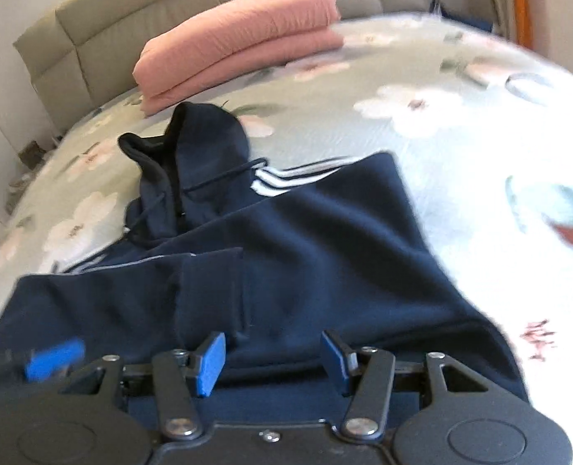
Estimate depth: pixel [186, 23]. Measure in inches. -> About 32.3 inches
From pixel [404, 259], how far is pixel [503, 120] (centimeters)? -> About 35.5 centimeters
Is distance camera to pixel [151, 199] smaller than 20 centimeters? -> No
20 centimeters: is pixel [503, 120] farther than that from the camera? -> Yes
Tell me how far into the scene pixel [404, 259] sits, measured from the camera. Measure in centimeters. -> About 23.4 centimeters
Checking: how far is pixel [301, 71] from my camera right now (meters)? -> About 0.685 meters
